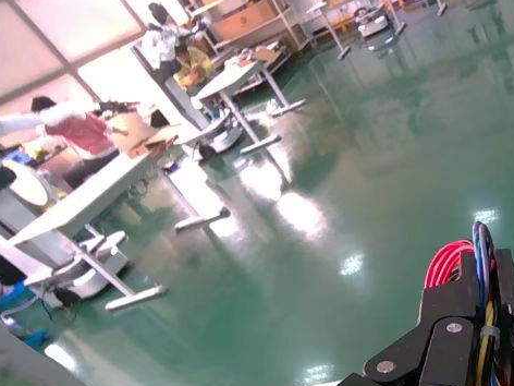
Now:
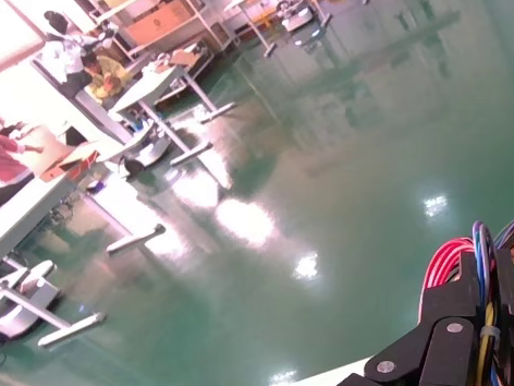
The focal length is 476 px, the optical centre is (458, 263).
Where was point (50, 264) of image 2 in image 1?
[123, 235]
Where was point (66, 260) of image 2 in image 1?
[137, 232]
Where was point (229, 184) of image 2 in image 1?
[290, 178]
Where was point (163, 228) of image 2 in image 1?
[228, 212]
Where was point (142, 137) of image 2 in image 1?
[217, 125]
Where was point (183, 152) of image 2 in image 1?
[253, 142]
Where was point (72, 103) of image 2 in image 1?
[161, 88]
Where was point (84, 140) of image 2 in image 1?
[167, 123]
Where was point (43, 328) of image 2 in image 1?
[110, 293]
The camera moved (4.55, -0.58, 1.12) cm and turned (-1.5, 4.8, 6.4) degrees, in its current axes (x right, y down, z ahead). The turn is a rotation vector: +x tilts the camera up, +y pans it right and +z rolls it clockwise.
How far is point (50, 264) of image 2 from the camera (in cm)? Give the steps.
In image 1: (123, 235)
Lens distortion: too large to triangulate
Estimated depth ≈ 384.1 cm
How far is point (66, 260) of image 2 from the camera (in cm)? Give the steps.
In image 1: (137, 232)
Lens distortion: small
Without the rotation = (137, 232) rotated by (1.5, -4.8, -6.4) degrees = (73, 258)
Disparity in x = 73 - 66 = 7 px, too small to triangulate
Estimated depth ≈ 380.9 cm
